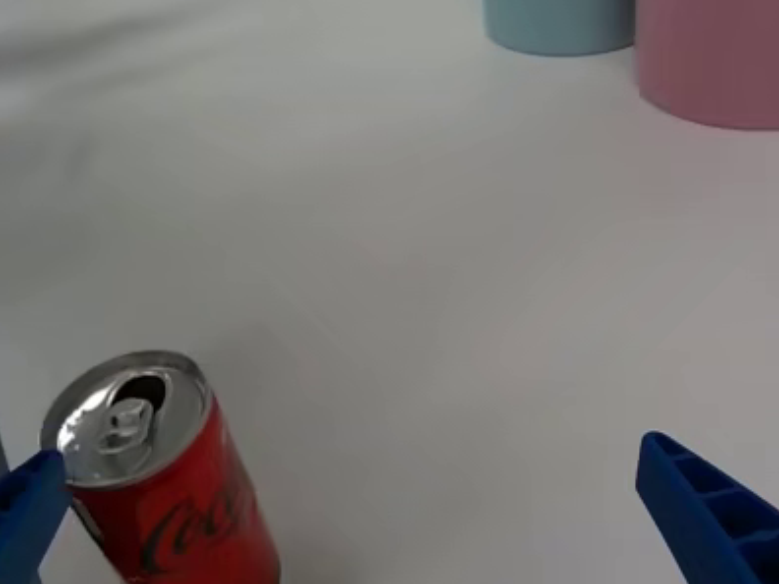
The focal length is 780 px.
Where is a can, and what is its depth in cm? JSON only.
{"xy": [150, 461], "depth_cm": 21.5}
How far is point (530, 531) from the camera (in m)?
0.29
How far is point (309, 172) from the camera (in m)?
0.52
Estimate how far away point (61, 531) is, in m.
0.32
